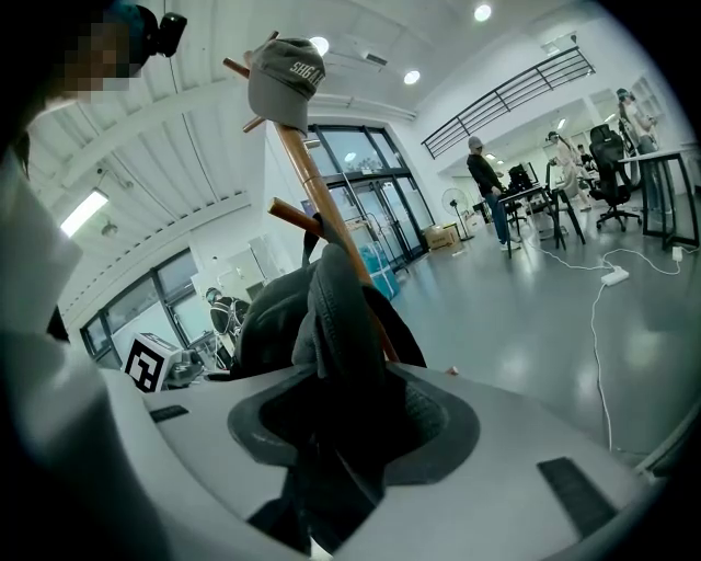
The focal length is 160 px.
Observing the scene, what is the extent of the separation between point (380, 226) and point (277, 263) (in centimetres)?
256.9

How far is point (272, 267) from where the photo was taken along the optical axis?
217.5 cm

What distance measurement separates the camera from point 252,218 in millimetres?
2430

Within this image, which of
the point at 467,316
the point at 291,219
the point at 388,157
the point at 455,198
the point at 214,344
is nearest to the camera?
the point at 291,219

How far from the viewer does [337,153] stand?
3629 millimetres

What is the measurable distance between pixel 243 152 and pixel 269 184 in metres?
1.22

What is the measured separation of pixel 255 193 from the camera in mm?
2191

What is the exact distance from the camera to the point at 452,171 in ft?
15.96

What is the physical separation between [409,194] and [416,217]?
30.36 inches

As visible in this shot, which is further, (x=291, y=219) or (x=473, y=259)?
(x=473, y=259)

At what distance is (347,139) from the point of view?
3.82 meters

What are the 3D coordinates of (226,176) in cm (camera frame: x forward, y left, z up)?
(172.8, 174.0, 143.0)

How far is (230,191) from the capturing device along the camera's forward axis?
206.1 centimetres

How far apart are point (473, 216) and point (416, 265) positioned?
3159mm

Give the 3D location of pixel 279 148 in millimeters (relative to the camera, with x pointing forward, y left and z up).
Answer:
(2687, 1482, 2702)

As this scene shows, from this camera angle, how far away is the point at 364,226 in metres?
3.56

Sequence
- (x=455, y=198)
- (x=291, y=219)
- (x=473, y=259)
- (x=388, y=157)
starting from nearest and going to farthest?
(x=291, y=219) → (x=473, y=259) → (x=455, y=198) → (x=388, y=157)

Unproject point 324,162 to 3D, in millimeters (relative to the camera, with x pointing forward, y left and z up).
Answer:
(3458, 664, 2838)

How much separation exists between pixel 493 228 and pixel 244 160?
5708 millimetres

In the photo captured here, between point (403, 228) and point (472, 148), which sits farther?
point (403, 228)

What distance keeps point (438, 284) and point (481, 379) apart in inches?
65.08

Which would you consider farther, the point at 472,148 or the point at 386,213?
the point at 386,213

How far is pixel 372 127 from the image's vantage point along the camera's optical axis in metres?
4.23
